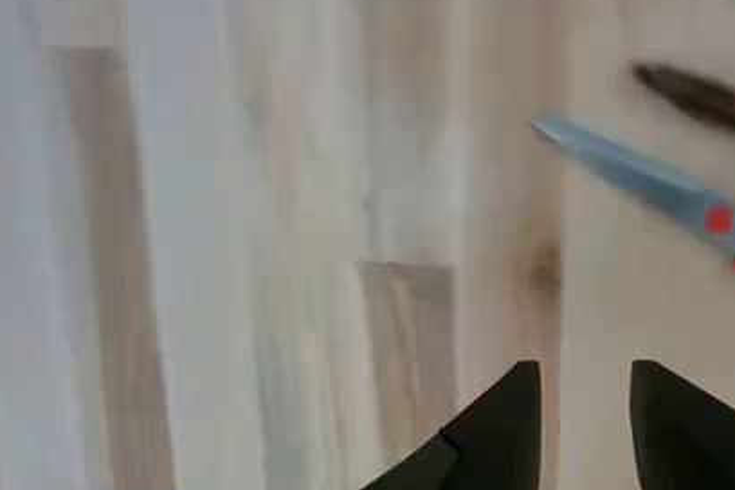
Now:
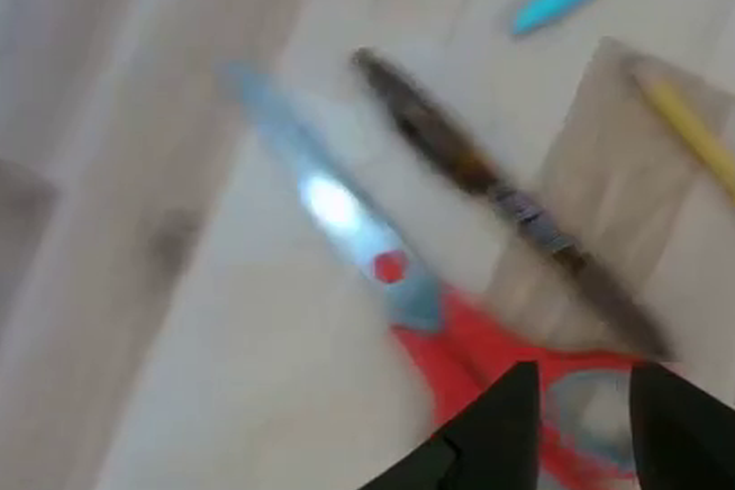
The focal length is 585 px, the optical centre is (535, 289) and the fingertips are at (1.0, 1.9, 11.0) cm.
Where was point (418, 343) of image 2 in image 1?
out of view
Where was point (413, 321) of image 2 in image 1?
out of view
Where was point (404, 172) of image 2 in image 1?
[699, 141]
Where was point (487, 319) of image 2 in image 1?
out of view
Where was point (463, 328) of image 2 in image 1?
out of view
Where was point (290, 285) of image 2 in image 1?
[644, 266]
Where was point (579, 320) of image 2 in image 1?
out of view
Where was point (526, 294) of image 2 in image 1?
out of view
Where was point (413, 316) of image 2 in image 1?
out of view
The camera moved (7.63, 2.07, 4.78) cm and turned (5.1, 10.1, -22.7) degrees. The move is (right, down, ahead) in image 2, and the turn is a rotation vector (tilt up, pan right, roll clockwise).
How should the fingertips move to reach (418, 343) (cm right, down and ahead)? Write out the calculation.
Same point in image 1: out of view, so can't triangulate
Depth ≈ 18.0 cm
Right of the camera = (x - centre x) * depth / focal length = (418 - 535) * 18.0 / 585 = -3.6 cm
Down from the camera = (y - centre y) * depth / focal length = (343 - 289) * 18.0 / 585 = 1.7 cm
Offset = (right, down, depth) - fingertips = (-3.6, 1.7, 18.0) - (1.0, 1.9, 11.0) = (-4.6, -0.2, 7.0) cm
Between the fingers? no
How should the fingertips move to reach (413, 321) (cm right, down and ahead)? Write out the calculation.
Same point in image 1: out of view, so can't triangulate
Depth ≈ 18.1 cm
Right of the camera = (x - centre x) * depth / focal length = (413 - 535) * 18.1 / 585 = -3.8 cm
Down from the camera = (y - centre y) * depth / focal length = (321 - 289) * 18.1 / 585 = 1.0 cm
Offset = (right, down, depth) - fingertips = (-3.8, 1.0, 18.1) - (1.0, 1.9, 11.0) = (-4.8, -0.9, 7.1) cm
Between the fingers? no
